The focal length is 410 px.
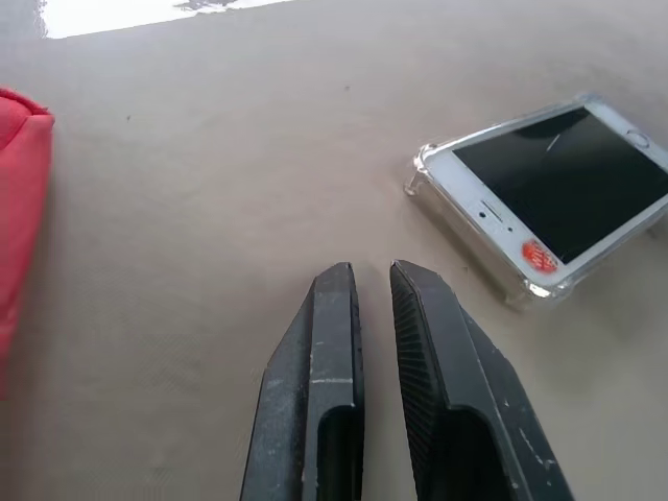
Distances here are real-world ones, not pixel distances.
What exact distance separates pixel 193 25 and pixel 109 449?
12.7 centimetres

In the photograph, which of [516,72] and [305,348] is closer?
[305,348]

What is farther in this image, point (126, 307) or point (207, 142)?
point (207, 142)

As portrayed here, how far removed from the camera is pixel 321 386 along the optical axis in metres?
0.063

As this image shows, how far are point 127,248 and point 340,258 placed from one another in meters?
0.056

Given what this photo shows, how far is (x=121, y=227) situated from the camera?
0.105m

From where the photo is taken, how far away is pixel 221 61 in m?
0.133

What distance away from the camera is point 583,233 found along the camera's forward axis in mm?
128

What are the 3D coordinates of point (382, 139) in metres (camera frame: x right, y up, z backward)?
(0.018, 0.041, -0.151)

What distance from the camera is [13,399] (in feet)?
0.252

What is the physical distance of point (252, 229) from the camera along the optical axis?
0.373 ft

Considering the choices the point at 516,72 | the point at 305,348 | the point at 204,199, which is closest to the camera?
the point at 305,348

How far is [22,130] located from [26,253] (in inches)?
1.18

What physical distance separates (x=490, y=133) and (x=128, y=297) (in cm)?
12.7

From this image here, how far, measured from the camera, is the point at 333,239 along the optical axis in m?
0.122

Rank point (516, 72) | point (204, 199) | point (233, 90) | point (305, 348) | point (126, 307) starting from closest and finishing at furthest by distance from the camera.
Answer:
point (305, 348) → point (126, 307) → point (204, 199) → point (233, 90) → point (516, 72)

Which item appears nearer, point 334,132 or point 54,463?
point 54,463

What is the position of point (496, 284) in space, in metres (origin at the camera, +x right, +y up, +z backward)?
(0.051, -0.010, -0.130)

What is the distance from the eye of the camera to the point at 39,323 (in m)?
0.084

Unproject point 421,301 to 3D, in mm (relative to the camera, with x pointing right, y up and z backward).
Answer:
(17, -10, -82)

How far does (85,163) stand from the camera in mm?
113

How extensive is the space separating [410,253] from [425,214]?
0.014 metres
